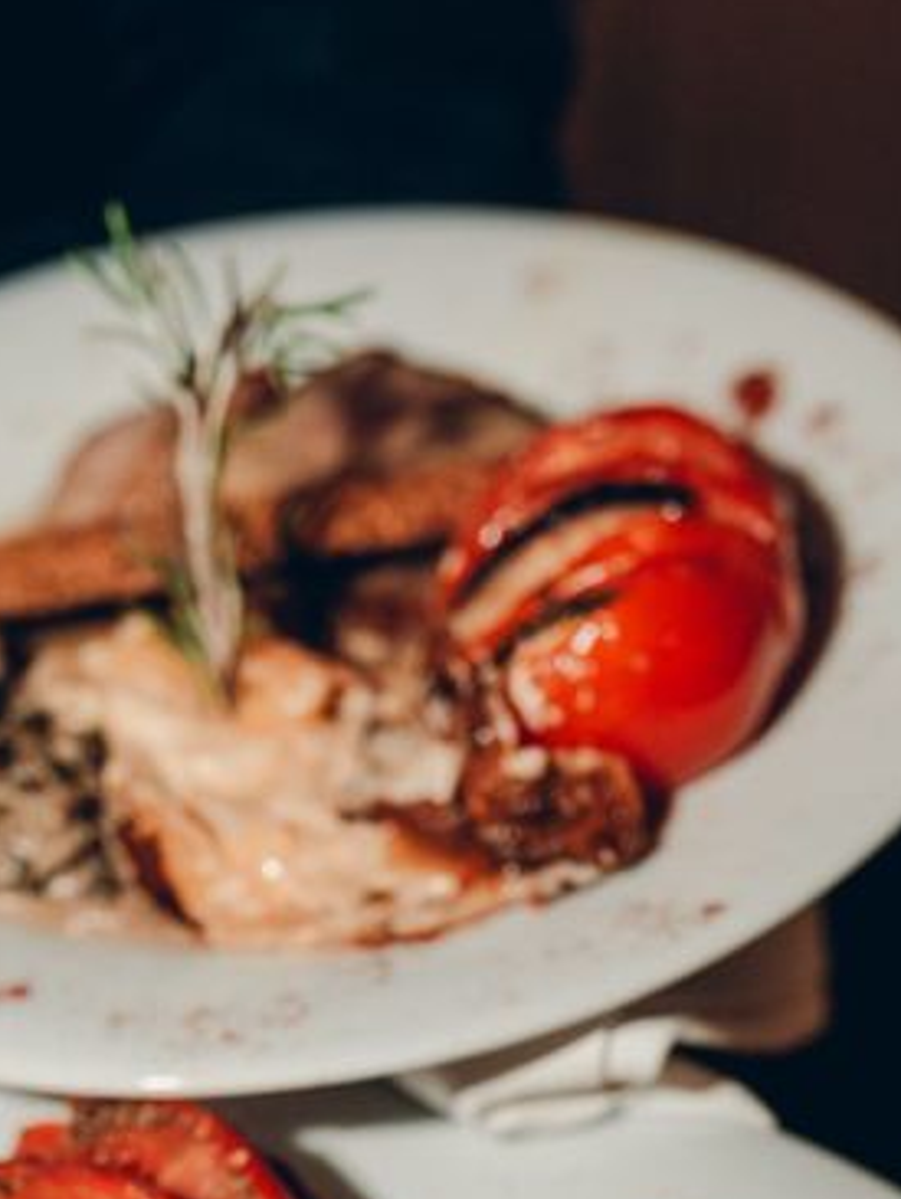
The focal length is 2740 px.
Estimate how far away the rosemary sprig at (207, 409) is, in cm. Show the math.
Edges: (363, 289), (222, 700)
Physical span ≈ 7.7 cm
Span in pixels = √((363 − 222)² + (700 − 289)²) = 435 px
Depth = focal length × physical span ÷ span in pixels = 2740 × 7.7 ÷ 435 = 48.5 cm
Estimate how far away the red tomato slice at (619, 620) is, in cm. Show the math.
Edges: (657, 403), (660, 789)
Physical span ≈ 6.6 cm
Span in pixels = √((660 − 657)² + (789 − 403)²) = 386 px
Depth = focal length × physical span ÷ span in pixels = 2740 × 6.6 ÷ 386 = 46.8 cm
